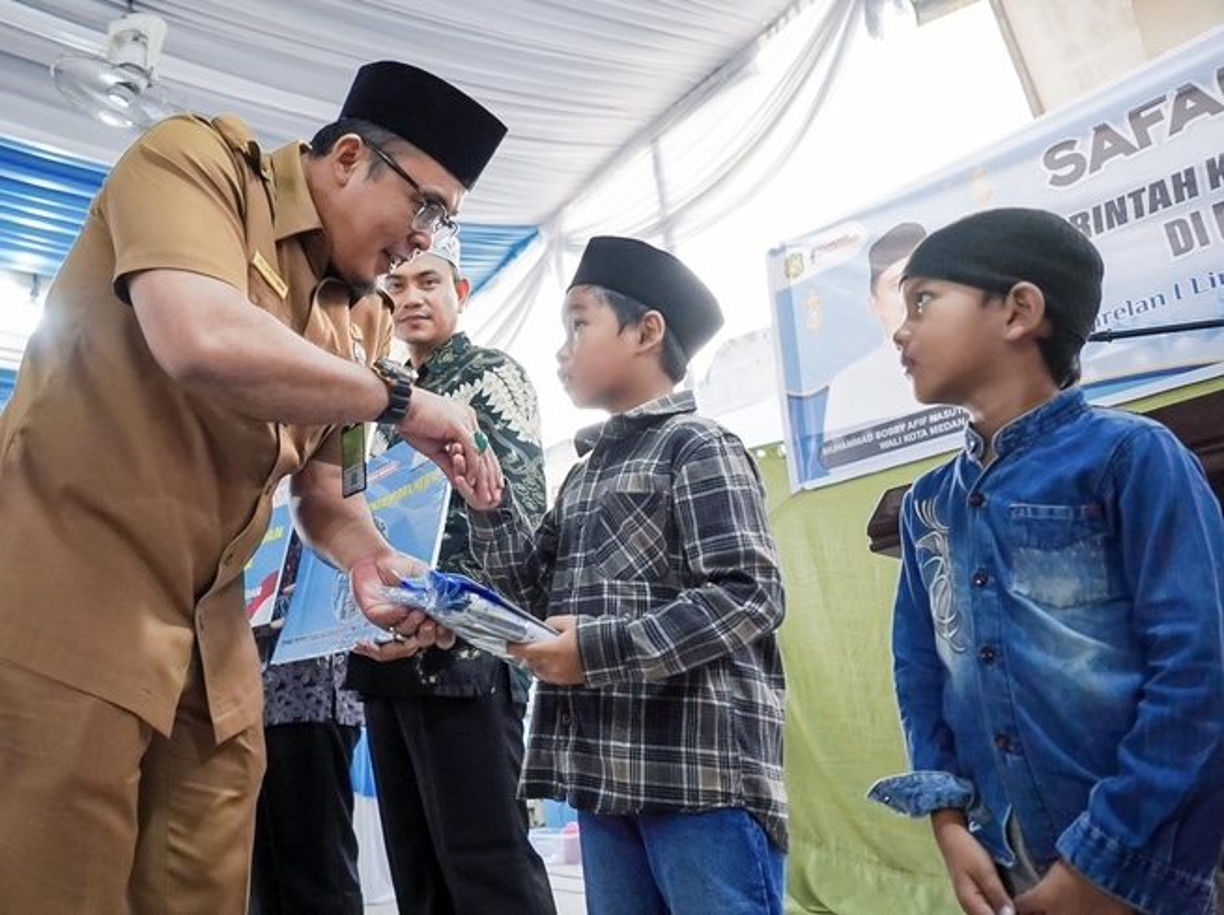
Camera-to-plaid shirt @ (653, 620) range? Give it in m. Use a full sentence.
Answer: The estimated depth of the plaid shirt @ (653, 620) from the camera is 1.61 m.
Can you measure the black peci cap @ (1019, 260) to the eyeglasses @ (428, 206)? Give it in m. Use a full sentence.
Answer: The black peci cap @ (1019, 260) and the eyeglasses @ (428, 206) sit about 0.69 m from each other.
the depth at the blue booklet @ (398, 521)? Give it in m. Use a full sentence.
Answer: The distance between the lens and the blue booklet @ (398, 521) is 2.07 m.
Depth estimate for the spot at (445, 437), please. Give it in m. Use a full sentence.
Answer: The spot at (445, 437) is at a depth of 1.55 m.
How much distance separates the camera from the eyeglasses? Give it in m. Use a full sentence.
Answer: The range from the camera to the eyeglasses is 1.71 m.
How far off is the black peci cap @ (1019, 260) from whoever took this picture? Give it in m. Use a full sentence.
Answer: The black peci cap @ (1019, 260) has a depth from the camera of 1.50 m.
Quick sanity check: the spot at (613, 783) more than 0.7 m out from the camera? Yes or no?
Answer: Yes.
